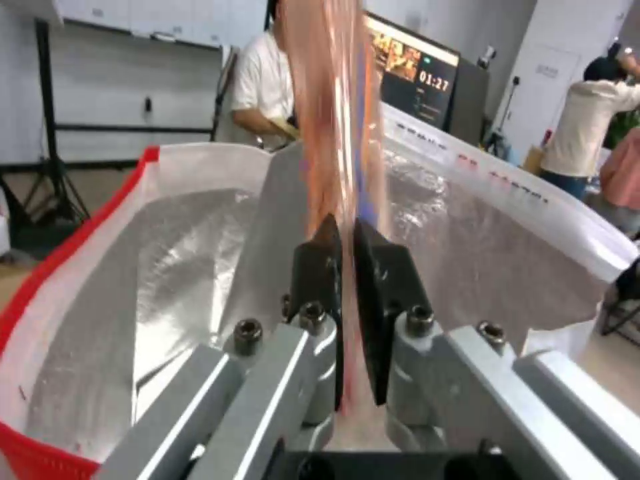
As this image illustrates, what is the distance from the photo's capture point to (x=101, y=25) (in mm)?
2144

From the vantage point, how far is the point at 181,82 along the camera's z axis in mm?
2797

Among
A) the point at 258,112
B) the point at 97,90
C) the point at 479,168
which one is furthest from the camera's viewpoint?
the point at 97,90

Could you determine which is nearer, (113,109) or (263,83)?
(263,83)

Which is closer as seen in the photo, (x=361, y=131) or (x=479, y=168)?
(x=361, y=131)

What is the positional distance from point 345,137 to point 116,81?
9.589 ft

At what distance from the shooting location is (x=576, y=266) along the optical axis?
23.6 cm

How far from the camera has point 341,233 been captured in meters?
0.133

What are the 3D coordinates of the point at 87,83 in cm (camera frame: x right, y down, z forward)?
(-168.1, -85.2, 231.8)

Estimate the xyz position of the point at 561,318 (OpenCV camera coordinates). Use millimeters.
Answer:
(171, 42, 228)

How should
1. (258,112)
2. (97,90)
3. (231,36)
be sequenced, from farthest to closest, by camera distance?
(231,36) > (97,90) > (258,112)

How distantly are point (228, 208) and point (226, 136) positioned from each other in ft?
6.159

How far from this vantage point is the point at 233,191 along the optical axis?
270mm

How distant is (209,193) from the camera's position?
0.256 meters

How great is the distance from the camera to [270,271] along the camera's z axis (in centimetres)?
30.4

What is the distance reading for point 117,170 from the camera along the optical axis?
266.6 centimetres

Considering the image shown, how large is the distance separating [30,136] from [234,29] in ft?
5.417

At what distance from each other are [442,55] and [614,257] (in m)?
1.252

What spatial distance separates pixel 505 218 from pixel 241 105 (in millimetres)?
1776

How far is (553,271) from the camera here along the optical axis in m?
0.246

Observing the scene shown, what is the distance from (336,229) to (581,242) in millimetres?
215

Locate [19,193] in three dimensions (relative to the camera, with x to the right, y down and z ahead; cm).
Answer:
(-195.1, -23.0, 208.3)

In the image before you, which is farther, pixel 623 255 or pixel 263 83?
pixel 263 83
